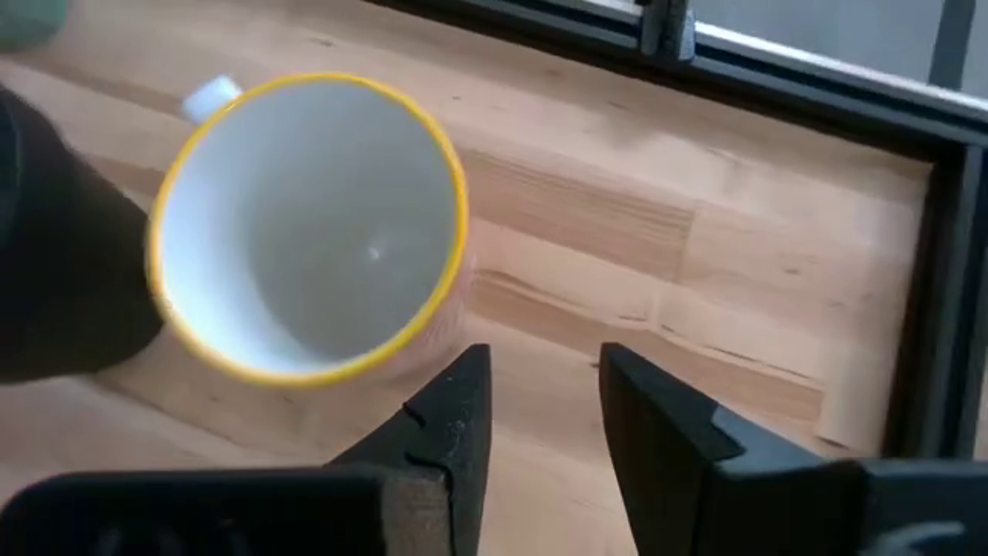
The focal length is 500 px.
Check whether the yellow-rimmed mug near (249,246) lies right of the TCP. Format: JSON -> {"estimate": false}
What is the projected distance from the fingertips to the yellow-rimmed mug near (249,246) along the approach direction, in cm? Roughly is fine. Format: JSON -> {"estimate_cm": 5}
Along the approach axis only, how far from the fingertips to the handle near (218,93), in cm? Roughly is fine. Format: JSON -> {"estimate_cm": 7}
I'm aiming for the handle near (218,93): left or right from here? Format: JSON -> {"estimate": "left"}
